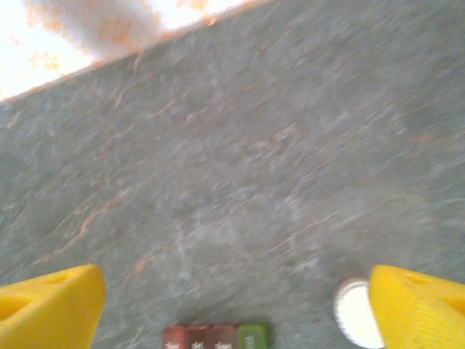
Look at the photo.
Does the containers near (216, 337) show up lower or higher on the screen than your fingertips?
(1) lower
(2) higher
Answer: 1
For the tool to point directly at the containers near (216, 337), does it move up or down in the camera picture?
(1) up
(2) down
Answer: 2
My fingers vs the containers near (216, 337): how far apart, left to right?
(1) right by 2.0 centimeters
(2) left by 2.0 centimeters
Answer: 2
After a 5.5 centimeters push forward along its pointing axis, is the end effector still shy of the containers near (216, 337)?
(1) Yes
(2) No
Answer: 1
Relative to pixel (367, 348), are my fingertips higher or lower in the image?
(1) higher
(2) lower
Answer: 1
